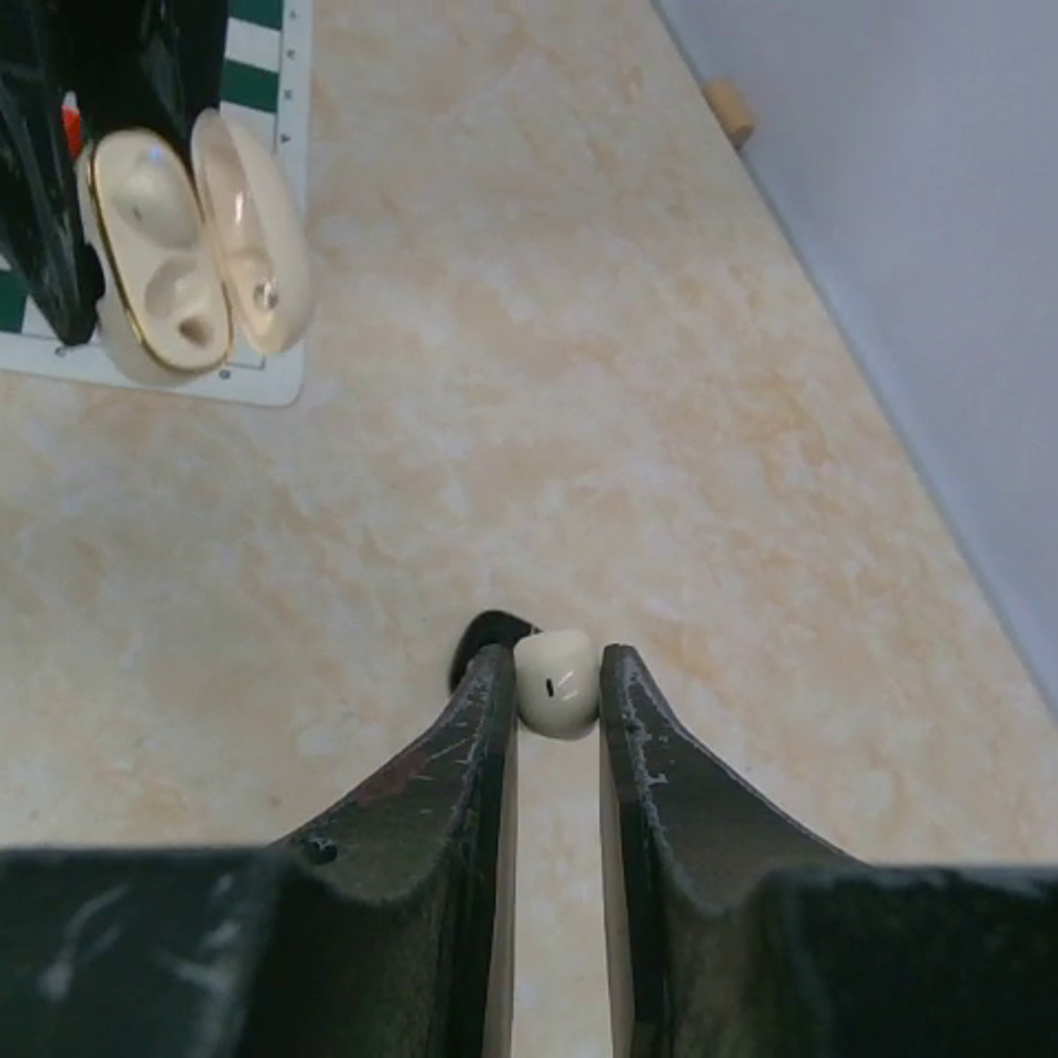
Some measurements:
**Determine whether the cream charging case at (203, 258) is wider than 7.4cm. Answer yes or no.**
No

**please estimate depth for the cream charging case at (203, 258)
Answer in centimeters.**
20.8cm

